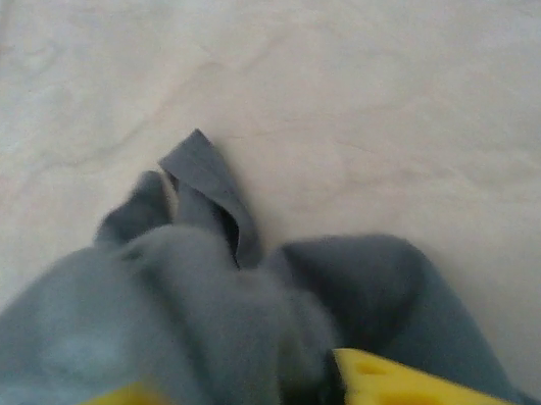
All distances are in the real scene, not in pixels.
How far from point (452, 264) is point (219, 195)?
0.472ft

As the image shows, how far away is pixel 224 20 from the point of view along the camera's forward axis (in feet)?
0.960

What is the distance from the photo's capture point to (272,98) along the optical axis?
0.262 m

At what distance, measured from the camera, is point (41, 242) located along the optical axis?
15.02 inches

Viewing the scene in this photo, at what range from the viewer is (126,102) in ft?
1.113

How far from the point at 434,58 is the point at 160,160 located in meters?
0.199

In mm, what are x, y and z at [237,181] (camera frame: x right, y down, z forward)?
(-22, -14, 268)

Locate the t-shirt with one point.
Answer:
[224, 291]

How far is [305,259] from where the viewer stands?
0.198 m

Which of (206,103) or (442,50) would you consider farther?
(206,103)

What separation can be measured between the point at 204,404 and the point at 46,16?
0.475m

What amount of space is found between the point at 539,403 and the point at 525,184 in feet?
0.318

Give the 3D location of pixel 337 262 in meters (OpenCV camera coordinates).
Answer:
(0.032, 0.029, 0.190)

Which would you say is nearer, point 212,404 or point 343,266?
point 212,404

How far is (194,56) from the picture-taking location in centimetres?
30.4

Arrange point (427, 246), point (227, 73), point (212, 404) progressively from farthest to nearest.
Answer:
point (227, 73), point (427, 246), point (212, 404)

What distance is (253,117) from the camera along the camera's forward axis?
0.268 metres

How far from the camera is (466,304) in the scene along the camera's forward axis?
186 mm
